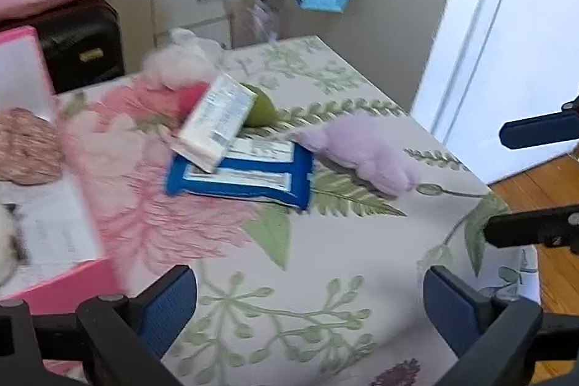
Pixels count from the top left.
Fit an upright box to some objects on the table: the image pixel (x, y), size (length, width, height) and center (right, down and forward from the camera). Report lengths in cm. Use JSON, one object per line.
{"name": "purple plush toy", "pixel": [355, 142], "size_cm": [11.5, 5.7, 4.0], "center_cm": [6.7, -3.3, 43.1]}

